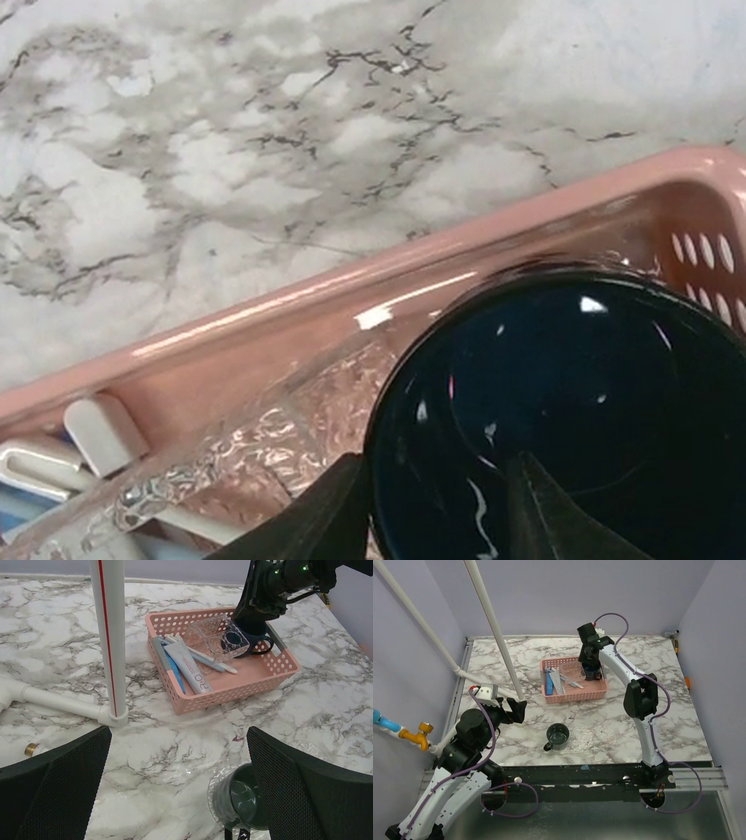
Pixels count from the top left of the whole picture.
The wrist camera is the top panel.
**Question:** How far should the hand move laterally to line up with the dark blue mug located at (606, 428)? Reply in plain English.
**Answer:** Taken left-right from the claw, the dark blue mug located at (606, 428) is located 1.6 in right.

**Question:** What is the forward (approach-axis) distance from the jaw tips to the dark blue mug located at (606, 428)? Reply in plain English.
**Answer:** In the pointing direction, the distance still to close between the jaws and the dark blue mug located at (606, 428) is 0.8 in.

